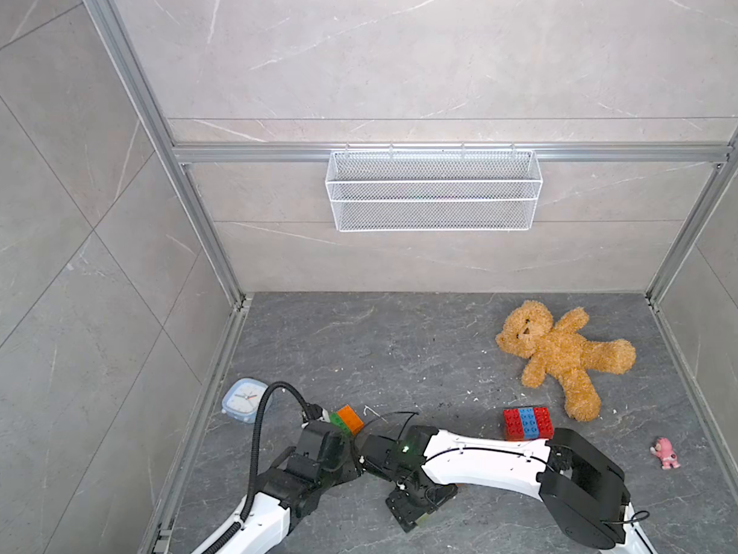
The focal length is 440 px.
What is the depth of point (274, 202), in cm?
104.0
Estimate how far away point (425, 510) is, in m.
0.763
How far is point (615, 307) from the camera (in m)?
1.210
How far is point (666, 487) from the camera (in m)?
0.891
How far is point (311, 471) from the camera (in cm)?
65.1
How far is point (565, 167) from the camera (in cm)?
98.8
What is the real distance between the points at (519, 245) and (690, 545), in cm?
74.8
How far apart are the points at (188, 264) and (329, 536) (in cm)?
70.9
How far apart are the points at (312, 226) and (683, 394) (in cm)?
97.8
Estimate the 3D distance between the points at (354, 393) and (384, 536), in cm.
32.6
